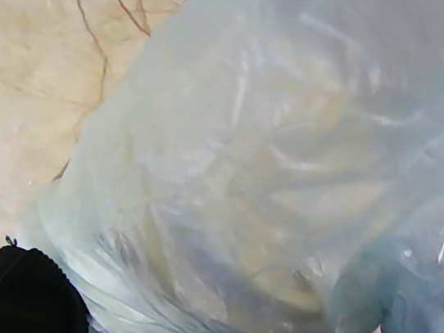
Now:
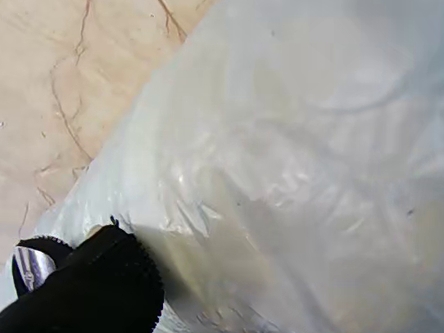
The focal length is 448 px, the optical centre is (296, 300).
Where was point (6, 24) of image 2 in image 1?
[32, 97]
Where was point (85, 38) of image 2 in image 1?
[104, 94]
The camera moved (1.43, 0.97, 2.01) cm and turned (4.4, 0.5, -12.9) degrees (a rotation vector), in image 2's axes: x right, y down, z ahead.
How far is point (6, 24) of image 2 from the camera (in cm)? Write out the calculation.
In image 1: (32, 97)
Lens distortion: small
Without the rotation = (32, 97) rotated by (-4.4, -0.5, 12.9) degrees = (83, 84)
Shift in x = 83 - 6 = 77 px
Pixels from centre = 83 - 296 = -213 px
Depth = (focal length · move right - pixels from centre · move ahead) / shift = (448 · 1.43 - (-213) · 2.01) / 77 = (640.64 - (-428.13)) / 77 = 1068.77 / 77 = 13.9 cm
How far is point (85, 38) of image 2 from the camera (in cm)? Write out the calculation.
In image 1: (104, 94)
Lens distortion: small
Without the rotation = (104, 94) rotated by (-4.4, -0.5, 12.9) degrees = (152, 97)
Shift in x = 152 - 85 = 67 px
Pixels from centre = 152 - 296 = -144 px
Depth = (focal length · move right - pixels from centre · move ahead) / shift = (448 · 1.43 - (-144) · 2.01) / 67 = (640.64 - (-289.44)) / 67 = 930.08 / 67 = 13.9 cm
